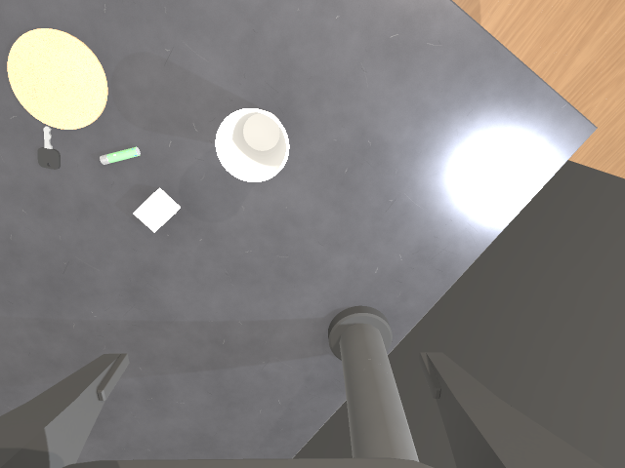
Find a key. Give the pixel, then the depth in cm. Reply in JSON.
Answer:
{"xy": [48, 152], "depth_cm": 44.3}

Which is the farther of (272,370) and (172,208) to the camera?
(272,370)

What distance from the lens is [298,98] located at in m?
0.431

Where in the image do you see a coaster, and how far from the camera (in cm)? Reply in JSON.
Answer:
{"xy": [57, 78], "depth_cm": 41.2}

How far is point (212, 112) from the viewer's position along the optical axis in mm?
434

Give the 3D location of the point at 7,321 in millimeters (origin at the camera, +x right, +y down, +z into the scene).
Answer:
(-424, 121, 535)

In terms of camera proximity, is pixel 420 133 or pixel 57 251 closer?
pixel 420 133

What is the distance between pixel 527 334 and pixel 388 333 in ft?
0.810

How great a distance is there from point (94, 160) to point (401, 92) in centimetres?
36.4

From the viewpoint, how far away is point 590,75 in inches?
40.87

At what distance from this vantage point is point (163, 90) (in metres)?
0.423

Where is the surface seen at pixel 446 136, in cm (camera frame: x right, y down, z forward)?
(15.8, -11.4, 45.2)

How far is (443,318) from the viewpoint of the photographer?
0.803 metres

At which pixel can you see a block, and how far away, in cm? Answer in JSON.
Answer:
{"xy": [156, 210], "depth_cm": 45.5}

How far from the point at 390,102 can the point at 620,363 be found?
0.426m

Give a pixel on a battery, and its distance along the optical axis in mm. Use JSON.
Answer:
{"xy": [119, 155], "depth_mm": 440}

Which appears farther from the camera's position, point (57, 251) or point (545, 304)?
point (545, 304)

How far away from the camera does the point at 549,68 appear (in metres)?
1.029

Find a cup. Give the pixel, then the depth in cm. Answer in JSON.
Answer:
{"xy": [252, 144], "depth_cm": 44.5}

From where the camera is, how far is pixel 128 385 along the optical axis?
58.5 centimetres

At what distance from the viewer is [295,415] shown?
24.35 inches

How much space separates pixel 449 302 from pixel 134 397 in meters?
0.616
